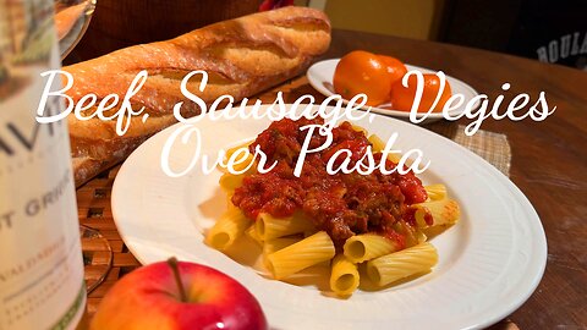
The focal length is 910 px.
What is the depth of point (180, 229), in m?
0.599
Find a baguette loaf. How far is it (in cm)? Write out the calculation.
Pixel: (171, 60)
Edge pixels: (71, 128), (325, 16)
Size in pixels = sqrt((325 - 71)**2 + (128 - 16)**2) = 278 px
Actual size ~ 24.4 cm
Distance = focal length * actual size / size in pixels = 910 * 24.4 / 278 = 79.9 cm
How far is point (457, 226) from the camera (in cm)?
65.1
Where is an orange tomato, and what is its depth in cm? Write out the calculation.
Pixel: (427, 94)
Edge pixels: (391, 97), (450, 92)
Size in pixels = sqrt((450 - 391)**2 + (97 - 92)**2) = 59 px
Actual size ~ 5.4 cm
Distance = focal length * actual size / size in pixels = 910 * 5.4 / 59 = 83.3 cm
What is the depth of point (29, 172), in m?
0.431
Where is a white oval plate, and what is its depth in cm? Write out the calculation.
Pixel: (327, 88)
Edge pixels: (306, 75), (478, 103)
Size in pixels = sqrt((478 - 306)**2 + (103 - 75)**2) = 174 px
Actual size ~ 16.9 cm
Distance = focal length * actual size / size in pixels = 910 * 16.9 / 174 = 88.4 cm
